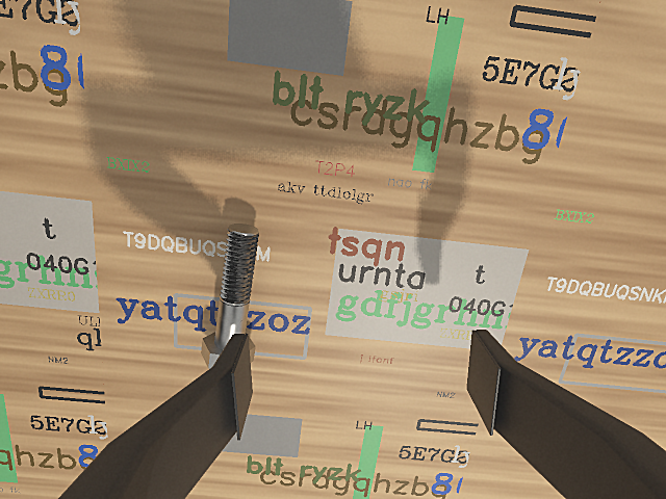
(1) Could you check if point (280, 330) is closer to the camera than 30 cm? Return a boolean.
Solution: True
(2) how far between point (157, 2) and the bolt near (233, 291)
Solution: 10.1 cm.
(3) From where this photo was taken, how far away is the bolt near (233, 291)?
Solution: 16.1 cm.
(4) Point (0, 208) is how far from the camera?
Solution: 16.4 cm.
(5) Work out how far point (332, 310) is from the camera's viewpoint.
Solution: 18.1 cm.
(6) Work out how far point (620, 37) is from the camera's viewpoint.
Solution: 14.8 cm.
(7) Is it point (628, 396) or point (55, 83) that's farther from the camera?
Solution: Point (628, 396).
